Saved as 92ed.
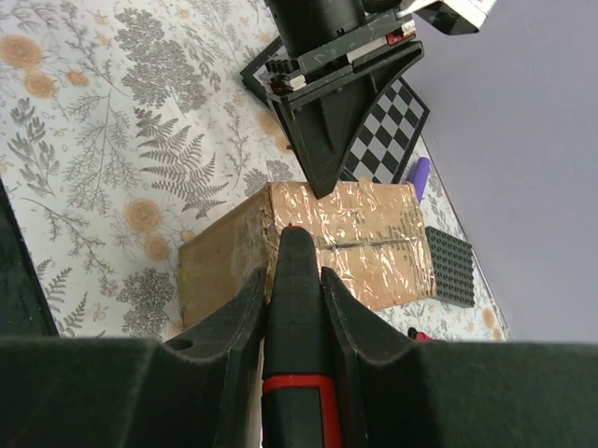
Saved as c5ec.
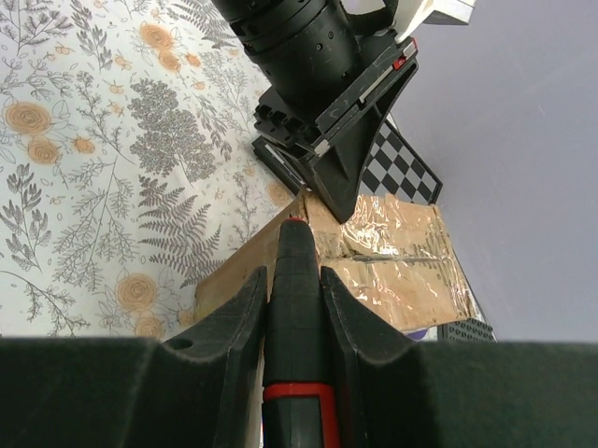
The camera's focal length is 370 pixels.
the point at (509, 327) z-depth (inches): 27.8
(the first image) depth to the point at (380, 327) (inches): 3.4
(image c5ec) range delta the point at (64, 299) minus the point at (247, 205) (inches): -6.1
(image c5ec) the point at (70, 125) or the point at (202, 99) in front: point at (70, 125)
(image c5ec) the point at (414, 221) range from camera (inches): 12.9
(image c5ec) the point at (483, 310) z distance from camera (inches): 29.1
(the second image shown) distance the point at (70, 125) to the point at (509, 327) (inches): 31.1
